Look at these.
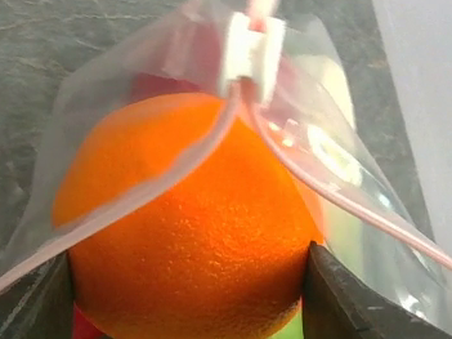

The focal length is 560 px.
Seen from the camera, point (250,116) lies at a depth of 14.0 centimeters.
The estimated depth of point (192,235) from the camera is 12.4 centimeters.
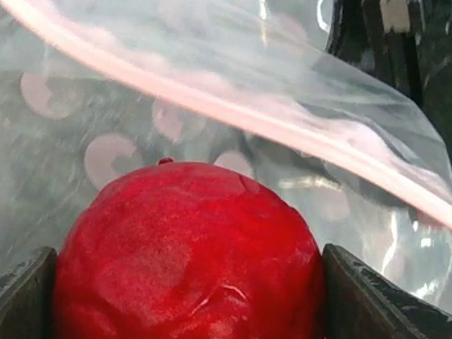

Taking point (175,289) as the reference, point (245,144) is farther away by 15.5 centimeters.
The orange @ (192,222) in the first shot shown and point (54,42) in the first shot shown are 16.2 centimeters apart.
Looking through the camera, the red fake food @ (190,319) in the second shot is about 10.9 centimeters away.
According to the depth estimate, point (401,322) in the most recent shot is 9.4 centimeters from the camera.
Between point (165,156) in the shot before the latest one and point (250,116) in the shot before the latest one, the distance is 2.5 centimeters.
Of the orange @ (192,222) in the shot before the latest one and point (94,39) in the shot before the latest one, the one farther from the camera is point (94,39) in the shot before the latest one.
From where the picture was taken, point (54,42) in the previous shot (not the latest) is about 25.2 centimeters away.
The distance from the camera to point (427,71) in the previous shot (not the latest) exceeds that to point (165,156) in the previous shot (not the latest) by 54.6 centimeters.
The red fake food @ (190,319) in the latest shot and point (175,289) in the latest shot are 0.7 centimeters apart.
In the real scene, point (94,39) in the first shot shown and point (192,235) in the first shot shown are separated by 18.0 centimeters, point to point.
